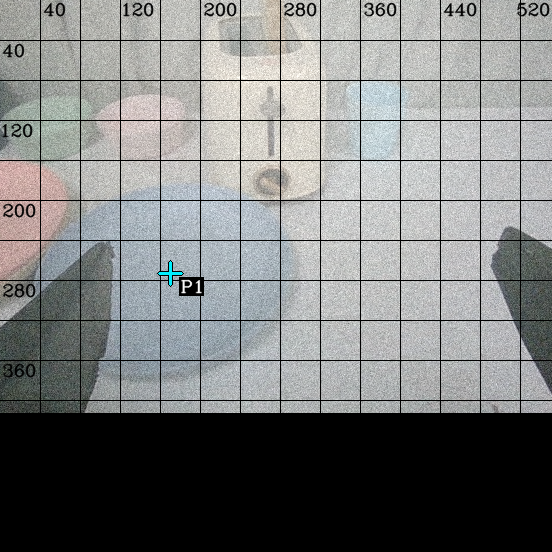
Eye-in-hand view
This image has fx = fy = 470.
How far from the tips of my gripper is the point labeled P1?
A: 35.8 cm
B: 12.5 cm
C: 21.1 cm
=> A
